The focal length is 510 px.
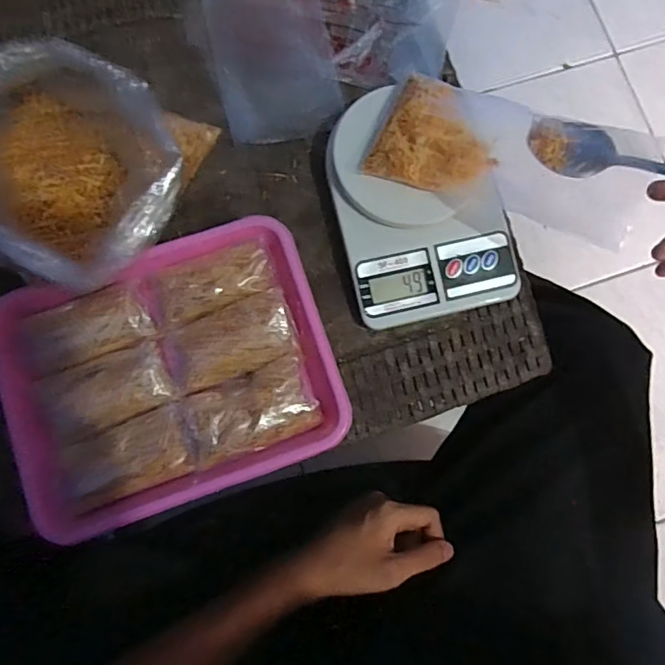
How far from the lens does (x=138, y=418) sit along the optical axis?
35.7cm

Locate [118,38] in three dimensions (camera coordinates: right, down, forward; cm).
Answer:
(-17.6, -24.1, 41.4)

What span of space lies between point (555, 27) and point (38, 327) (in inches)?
40.94

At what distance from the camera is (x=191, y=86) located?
0.424m

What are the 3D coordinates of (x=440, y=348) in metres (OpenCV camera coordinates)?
(0.085, 0.013, 0.398)

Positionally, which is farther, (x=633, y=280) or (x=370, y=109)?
(x=633, y=280)

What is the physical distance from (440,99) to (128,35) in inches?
10.37

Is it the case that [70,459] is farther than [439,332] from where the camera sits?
No

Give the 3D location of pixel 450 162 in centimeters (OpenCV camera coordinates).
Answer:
(8.8, -12.6, 37.1)

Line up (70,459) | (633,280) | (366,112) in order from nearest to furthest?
(70,459) < (366,112) < (633,280)

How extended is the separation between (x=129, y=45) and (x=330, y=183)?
0.207m

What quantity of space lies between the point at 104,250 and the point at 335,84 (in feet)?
0.767

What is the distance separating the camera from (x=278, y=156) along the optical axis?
42.1 cm

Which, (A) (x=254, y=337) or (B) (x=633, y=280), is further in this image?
(B) (x=633, y=280)

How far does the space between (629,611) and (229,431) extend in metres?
0.357

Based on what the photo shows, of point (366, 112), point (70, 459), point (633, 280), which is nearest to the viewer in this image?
point (70, 459)

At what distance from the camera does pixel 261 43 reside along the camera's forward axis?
42.7 centimetres

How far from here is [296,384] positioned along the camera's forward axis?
364 millimetres

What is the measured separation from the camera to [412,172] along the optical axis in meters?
0.366

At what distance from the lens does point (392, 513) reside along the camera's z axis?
1.367ft

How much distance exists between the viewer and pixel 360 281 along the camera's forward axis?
386 mm

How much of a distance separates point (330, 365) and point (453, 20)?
2.819 feet

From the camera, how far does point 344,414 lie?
35.7 centimetres
